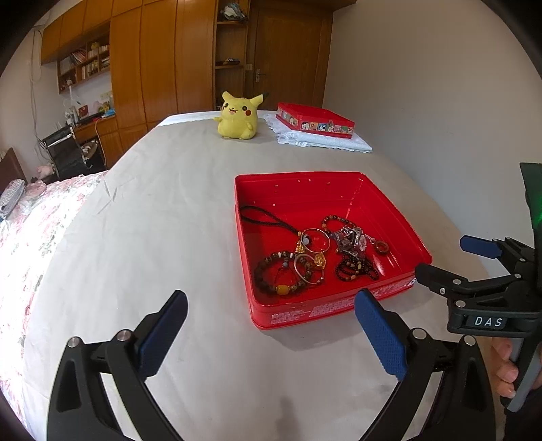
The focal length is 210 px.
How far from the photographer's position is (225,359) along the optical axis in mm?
190

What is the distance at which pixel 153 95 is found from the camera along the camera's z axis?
1480 millimetres

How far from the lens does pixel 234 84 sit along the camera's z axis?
1810 mm

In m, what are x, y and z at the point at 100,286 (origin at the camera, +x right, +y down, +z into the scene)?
(-0.255, 0.083, 0.224)

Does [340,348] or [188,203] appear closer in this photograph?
[340,348]

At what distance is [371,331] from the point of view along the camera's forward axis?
0.087m

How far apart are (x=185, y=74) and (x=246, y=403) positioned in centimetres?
220.9

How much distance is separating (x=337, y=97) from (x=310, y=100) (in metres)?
0.503

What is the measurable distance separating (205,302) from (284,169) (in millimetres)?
364

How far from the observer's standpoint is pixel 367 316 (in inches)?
3.68

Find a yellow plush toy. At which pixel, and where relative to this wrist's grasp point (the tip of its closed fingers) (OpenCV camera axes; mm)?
(237, 117), offset (-99, -371, 417)

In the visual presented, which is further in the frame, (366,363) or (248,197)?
(248,197)

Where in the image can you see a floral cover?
(37, 231)

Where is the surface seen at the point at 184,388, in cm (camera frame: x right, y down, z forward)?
(-9.1, 16.6, 15.7)

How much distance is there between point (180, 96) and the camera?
156.5 cm

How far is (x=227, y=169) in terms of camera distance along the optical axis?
0.468 m

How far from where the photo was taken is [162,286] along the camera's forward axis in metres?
0.244

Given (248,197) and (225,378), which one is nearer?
(225,378)

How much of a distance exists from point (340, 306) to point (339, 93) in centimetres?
238.5

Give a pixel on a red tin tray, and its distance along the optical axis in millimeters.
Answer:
(400, 217), 287 millimeters
